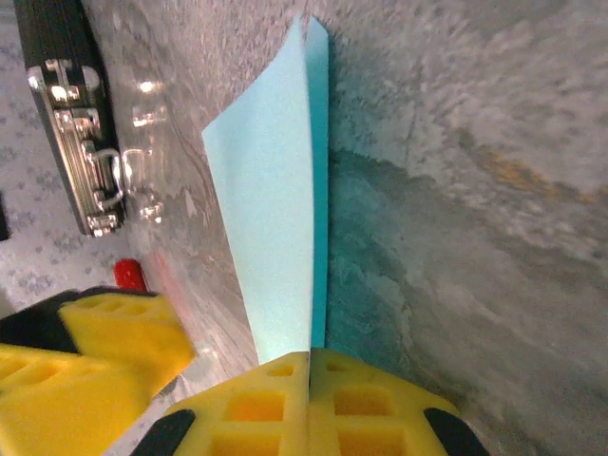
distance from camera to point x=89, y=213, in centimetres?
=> Roughly 53.9 cm
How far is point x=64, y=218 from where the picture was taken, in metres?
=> Roughly 0.662 m
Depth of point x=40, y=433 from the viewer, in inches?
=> Roughly 3.9 in
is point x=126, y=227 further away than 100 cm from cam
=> No
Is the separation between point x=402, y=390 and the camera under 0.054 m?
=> No
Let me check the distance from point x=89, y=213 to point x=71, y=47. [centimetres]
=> Roughly 23.4 cm
